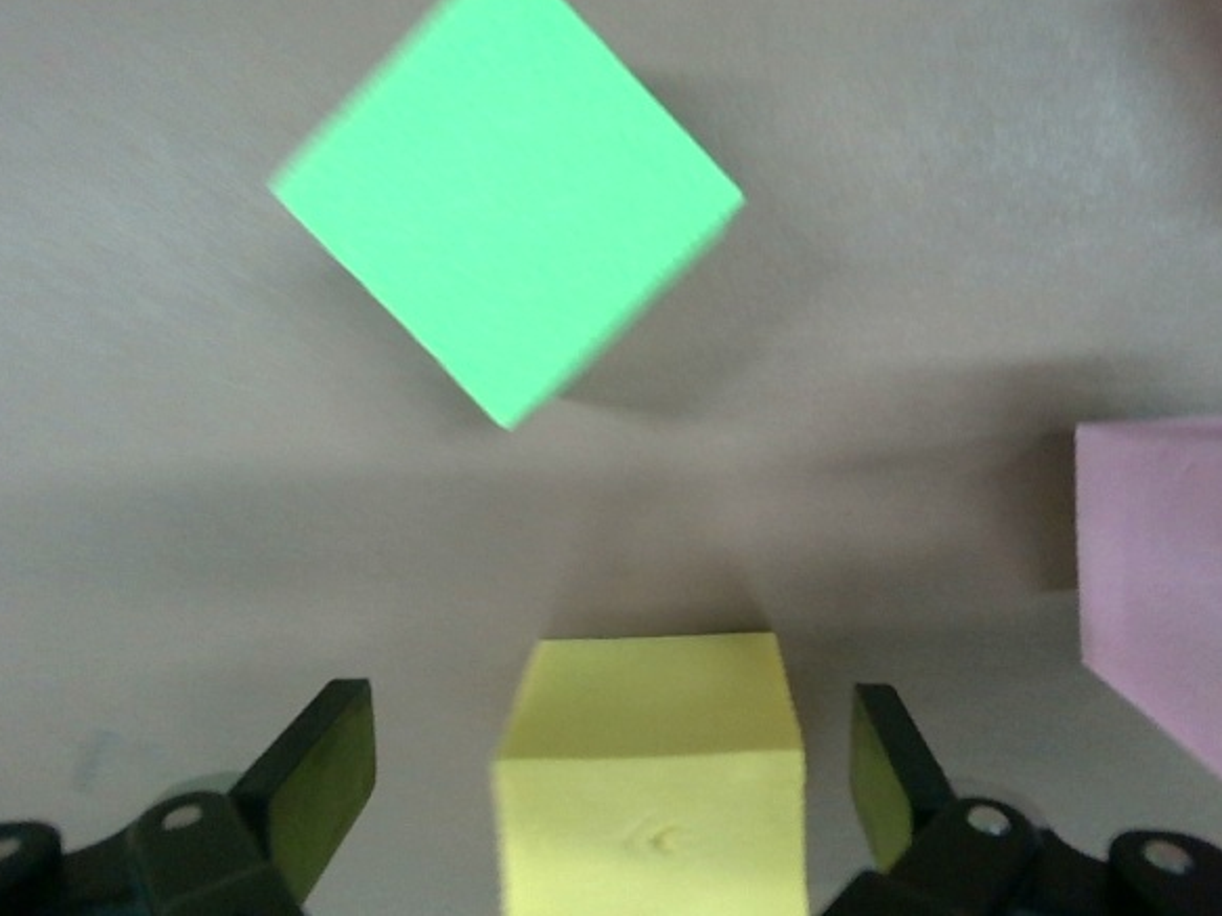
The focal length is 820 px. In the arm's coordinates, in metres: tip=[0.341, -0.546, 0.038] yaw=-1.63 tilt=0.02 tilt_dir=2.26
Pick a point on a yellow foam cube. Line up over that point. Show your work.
Yellow foam cube: at (648, 770)
Where the gripper would land: (611, 729)
Error right in the image ~ 0.008 m
Error up in the image ~ -0.004 m
Image right, in the arm's axes = (cos(yaw), sin(yaw)) = (cos(-1.63), sin(-1.63)) = (-0.059, -0.998)
Image up, in the arm's axes = (-sin(yaw), cos(yaw)) = (0.998, -0.059)
Move = error right * image right + error up * image up = 0.008 * (-0.059, -0.998) + (-0.004) * (0.998, -0.059) = (-0.004, -0.008) m
Goal = tip + move = (0.341, -0.546) + (-0.004, -0.008) = (0.337, -0.554) m
Length of the move = sqrt((-0.004)**2 + (-0.008)**2) = 0.009 m
Already lined up (within 0.02 m)? 0.009 < 0.02, so yes
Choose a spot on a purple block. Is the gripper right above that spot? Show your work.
Purple block: at (1197, 516)
Where the gripper would land: (611, 729)
Error right in the image ~ 0.107 m
Error up in the image ~ 0.045 m
Image right, in the arm's axes = (cos(yaw), sin(yaw)) = (cos(-1.63), sin(-1.63)) = (-0.059, -0.998)
Image up, in the arm's axes = (-sin(yaw), cos(yaw)) = (0.998, -0.059)
Move = error right * image right + error up * image up = 0.107 * (-0.059, -0.998) + 0.045 * (0.998, -0.059) = (0.039, -0.109) m
Goal = tip + move = (0.341, -0.546) + (0.039, -0.109) = (0.380, -0.655) m
Length of the move = sqrt(0.039**2 + (-0.109)**2) = 0.116 m
Lined up (within 0.02 m)? 0.116 >= 0.02, so no
